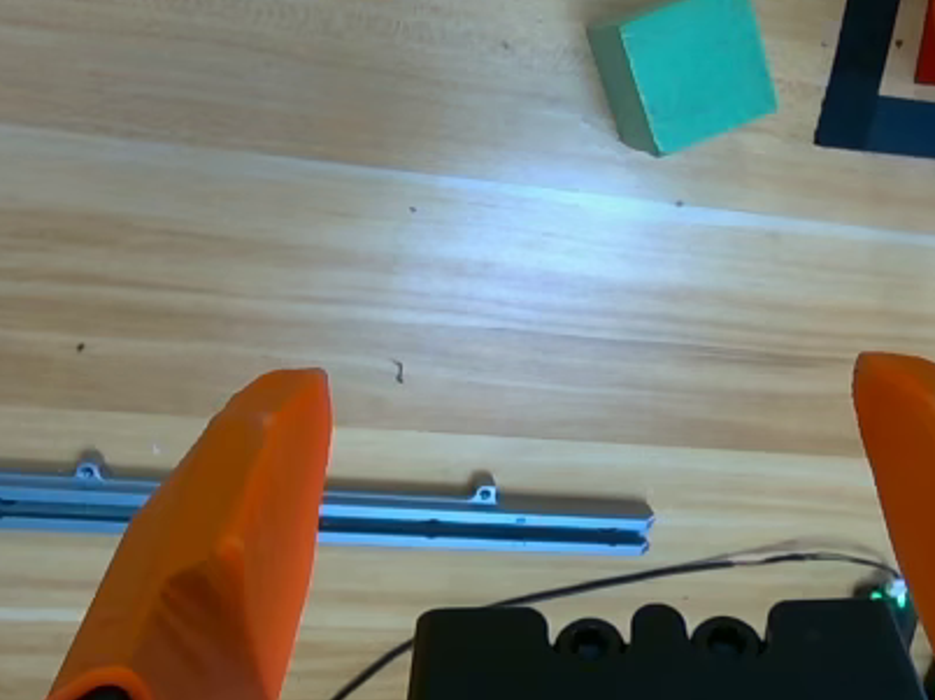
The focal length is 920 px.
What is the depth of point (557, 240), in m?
0.317
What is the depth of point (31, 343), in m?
0.296
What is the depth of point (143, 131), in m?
0.283
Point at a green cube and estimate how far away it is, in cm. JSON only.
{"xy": [684, 70], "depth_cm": 26.6}
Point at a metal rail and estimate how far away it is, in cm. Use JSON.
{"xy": [89, 501], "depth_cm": 30.1}
